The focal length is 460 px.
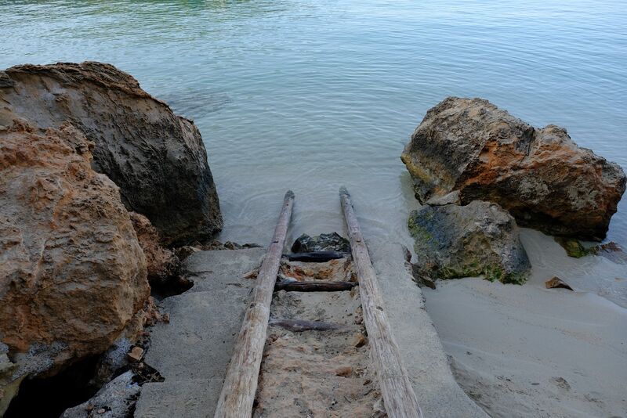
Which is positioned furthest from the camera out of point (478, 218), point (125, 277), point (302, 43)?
point (302, 43)

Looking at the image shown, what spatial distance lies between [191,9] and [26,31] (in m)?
9.01

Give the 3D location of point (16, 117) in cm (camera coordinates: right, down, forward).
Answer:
(-256, -79, 396)

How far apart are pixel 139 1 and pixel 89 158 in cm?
2776

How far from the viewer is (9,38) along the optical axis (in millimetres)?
18297

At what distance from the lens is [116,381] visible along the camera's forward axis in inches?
127

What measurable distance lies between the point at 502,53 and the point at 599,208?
44.8ft

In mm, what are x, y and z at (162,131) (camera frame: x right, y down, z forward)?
(-1897, -980, 5789)

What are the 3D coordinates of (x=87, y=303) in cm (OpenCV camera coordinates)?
(-150, 63, 306)

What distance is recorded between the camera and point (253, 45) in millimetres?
18609

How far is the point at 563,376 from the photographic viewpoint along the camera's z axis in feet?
13.2

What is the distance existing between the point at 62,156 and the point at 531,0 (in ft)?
117

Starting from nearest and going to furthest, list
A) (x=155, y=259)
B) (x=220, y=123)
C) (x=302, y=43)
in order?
(x=155, y=259), (x=220, y=123), (x=302, y=43)

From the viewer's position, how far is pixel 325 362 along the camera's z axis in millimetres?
3566

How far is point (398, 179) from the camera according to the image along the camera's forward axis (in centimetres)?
874

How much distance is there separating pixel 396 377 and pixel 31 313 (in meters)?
2.40

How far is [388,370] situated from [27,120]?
142 inches

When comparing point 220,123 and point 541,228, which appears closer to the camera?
point 541,228

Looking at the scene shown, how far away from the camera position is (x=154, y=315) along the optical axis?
4.04 metres

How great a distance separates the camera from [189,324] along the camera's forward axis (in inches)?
161

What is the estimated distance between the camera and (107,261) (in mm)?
3152

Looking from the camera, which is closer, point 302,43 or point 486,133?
point 486,133

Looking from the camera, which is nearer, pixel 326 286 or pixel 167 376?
pixel 167 376
